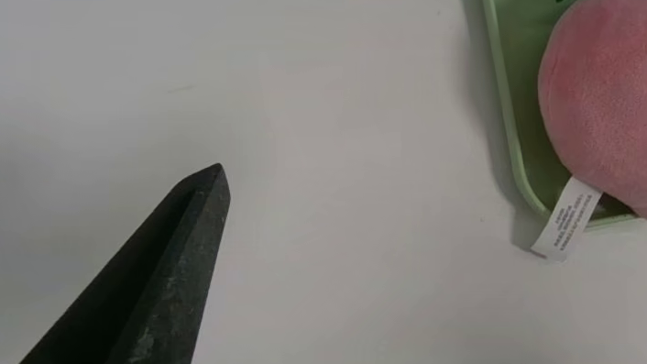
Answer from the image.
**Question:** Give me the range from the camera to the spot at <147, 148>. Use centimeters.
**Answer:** 27.2 cm

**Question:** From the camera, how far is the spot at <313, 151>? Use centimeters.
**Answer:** 28.2 cm

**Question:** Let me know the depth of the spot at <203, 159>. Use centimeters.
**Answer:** 27.4 cm

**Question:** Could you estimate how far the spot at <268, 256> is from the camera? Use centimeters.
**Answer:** 27.3 cm

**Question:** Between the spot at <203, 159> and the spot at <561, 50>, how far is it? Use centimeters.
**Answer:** 16.6 cm

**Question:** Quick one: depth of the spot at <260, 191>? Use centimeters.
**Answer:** 27.6 cm

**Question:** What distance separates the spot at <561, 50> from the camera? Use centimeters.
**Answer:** 25.0 cm

